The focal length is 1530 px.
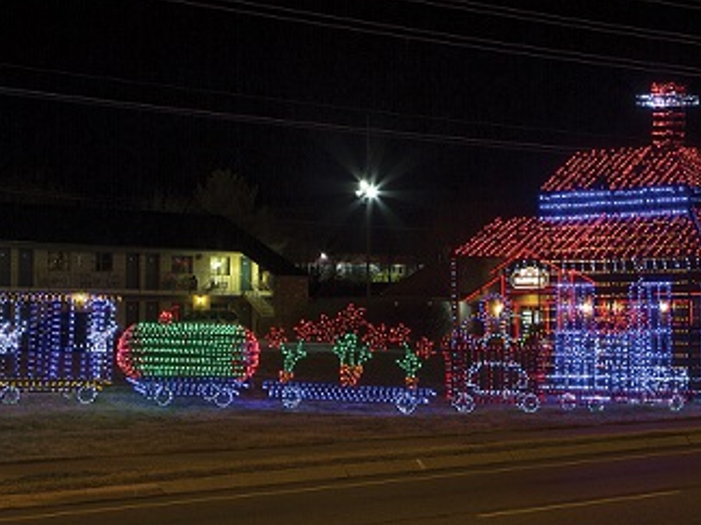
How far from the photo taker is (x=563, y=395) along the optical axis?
31.1m

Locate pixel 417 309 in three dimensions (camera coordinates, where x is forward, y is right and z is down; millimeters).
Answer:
(70287, 3092, 2136)

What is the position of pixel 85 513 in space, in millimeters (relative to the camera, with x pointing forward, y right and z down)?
(15641, -2692, 2546)

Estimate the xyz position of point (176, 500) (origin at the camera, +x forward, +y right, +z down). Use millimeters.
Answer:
(16841, -1901, 2599)

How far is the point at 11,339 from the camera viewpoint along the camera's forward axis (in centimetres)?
3085

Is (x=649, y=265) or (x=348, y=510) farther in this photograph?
(x=649, y=265)

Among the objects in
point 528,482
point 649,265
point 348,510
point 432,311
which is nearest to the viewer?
point 348,510

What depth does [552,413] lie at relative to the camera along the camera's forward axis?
28.6 meters

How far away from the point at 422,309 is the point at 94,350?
39.4 metres

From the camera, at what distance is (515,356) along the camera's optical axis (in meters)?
31.9

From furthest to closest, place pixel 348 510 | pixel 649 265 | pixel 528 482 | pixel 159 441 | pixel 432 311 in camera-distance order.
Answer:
1. pixel 432 311
2. pixel 649 265
3. pixel 159 441
4. pixel 528 482
5. pixel 348 510

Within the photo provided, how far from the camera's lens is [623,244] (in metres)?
31.6

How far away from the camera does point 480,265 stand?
7991cm

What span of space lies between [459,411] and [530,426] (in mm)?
3660

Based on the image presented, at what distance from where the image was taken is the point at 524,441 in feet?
75.4

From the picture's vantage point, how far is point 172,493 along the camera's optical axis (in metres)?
17.5

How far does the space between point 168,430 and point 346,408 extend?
576cm

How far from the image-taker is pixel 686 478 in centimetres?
1805

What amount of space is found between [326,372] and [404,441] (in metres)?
21.6

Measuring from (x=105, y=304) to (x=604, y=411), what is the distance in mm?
10440

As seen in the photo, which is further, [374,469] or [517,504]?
[374,469]

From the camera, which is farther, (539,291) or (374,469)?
(539,291)

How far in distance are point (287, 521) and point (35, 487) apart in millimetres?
4212
